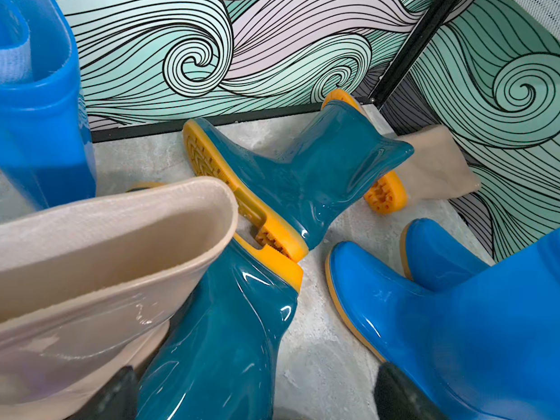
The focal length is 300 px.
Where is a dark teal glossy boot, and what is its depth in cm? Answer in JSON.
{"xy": [207, 383], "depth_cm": 27.6}
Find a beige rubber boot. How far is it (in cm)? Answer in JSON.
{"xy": [435, 175], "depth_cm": 59.4}
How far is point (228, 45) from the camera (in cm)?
48.0
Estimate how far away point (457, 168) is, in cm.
62.5
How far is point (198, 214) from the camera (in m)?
0.145
